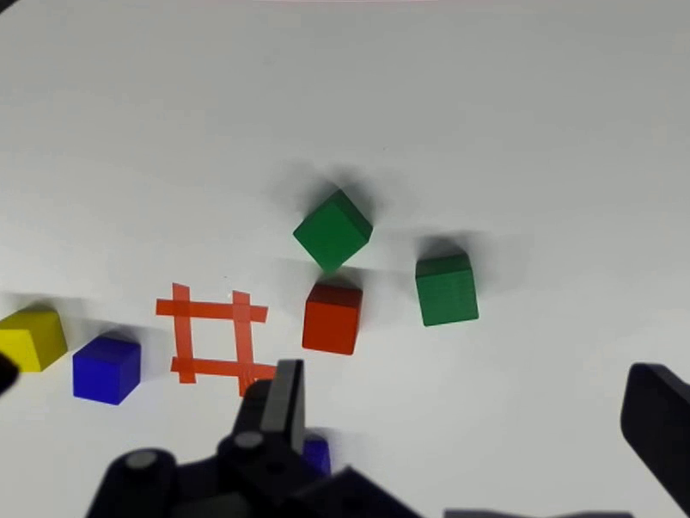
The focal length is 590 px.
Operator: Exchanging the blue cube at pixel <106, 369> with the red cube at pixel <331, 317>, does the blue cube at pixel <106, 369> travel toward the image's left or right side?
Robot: right
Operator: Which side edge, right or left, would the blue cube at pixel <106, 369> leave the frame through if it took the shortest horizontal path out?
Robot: left
